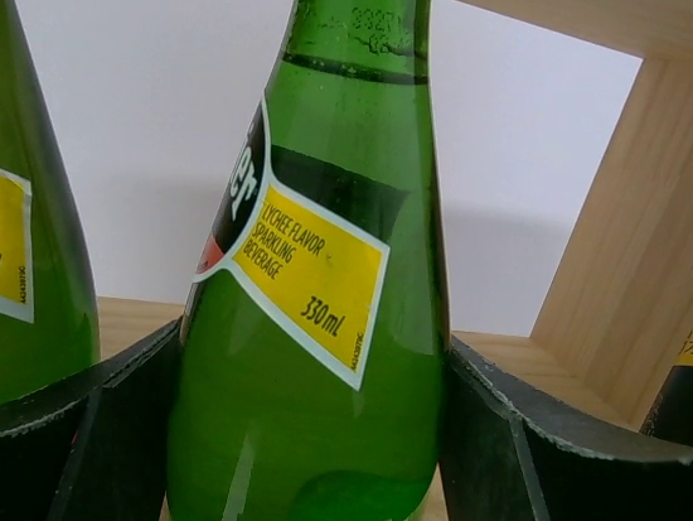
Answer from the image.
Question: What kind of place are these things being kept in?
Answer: A light wooden shelf

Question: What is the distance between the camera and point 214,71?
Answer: 38.9 centimeters.

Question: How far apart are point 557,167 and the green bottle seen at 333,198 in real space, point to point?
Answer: 45.5 centimeters.

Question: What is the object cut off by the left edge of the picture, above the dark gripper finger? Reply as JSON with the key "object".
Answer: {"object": "green bottle"}

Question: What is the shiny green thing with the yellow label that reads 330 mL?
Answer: A bottle of lychee-flavor sparkling beverage

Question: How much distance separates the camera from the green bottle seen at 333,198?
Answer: 8.9 centimeters.

